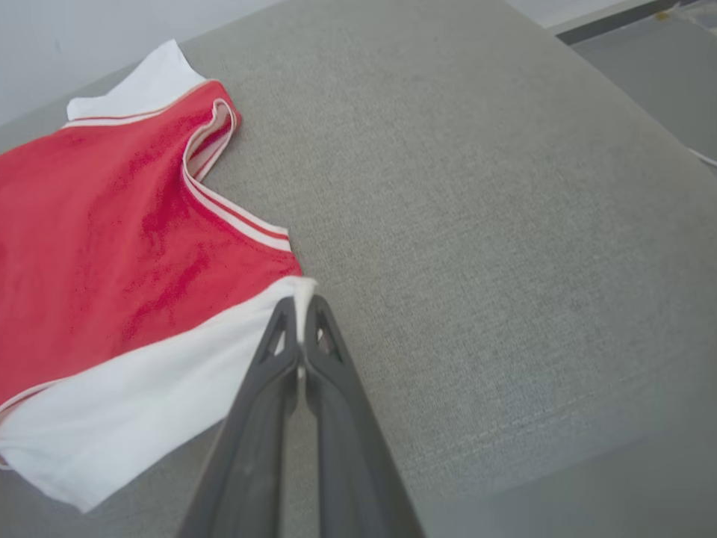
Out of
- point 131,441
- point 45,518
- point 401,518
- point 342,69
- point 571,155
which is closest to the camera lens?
point 401,518

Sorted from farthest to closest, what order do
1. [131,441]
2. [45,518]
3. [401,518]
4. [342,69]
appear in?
[342,69]
[45,518]
[131,441]
[401,518]

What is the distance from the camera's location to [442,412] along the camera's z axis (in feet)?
0.659

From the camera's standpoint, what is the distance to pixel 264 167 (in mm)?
274

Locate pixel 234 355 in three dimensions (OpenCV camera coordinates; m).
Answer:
(-0.047, 0.032, 0.132)

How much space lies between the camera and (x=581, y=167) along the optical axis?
25.8cm

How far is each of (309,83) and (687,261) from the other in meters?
0.291

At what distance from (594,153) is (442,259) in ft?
0.422

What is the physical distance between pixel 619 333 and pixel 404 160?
0.547 ft

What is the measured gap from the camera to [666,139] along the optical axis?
267 mm

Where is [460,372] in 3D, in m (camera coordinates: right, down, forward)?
(0.056, 0.058, 0.208)

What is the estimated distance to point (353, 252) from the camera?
23.6 cm

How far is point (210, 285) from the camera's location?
226 mm

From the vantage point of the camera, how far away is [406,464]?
0.191 m

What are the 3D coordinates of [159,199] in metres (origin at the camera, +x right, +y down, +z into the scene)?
(-0.140, -0.049, 0.247)

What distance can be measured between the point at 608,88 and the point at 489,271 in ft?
0.588

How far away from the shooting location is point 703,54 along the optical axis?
77.5 cm

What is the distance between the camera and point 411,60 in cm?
32.2

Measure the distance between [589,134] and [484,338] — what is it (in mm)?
165

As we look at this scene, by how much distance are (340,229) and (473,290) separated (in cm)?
9.1

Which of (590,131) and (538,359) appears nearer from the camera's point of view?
(538,359)

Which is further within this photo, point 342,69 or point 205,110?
point 342,69

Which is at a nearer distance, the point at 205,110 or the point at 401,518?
the point at 401,518
